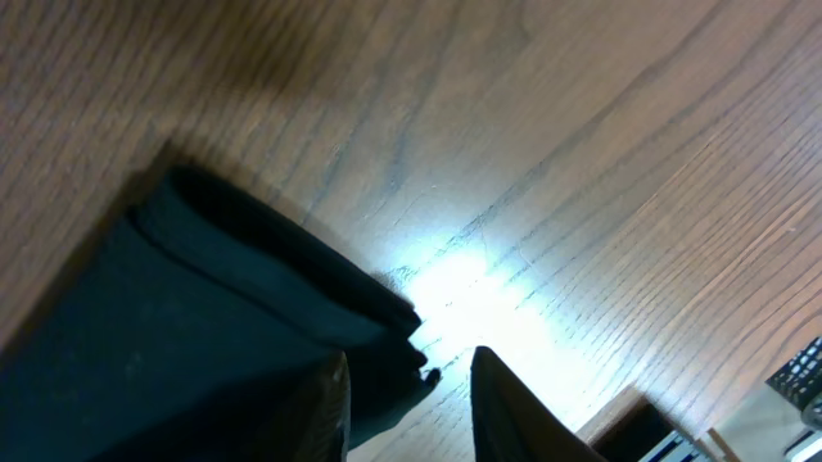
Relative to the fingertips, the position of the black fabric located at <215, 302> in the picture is higher.
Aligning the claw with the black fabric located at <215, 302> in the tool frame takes 0.076 m to the left and 0.023 m down.
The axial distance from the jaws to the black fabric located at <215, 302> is 0.064 m.
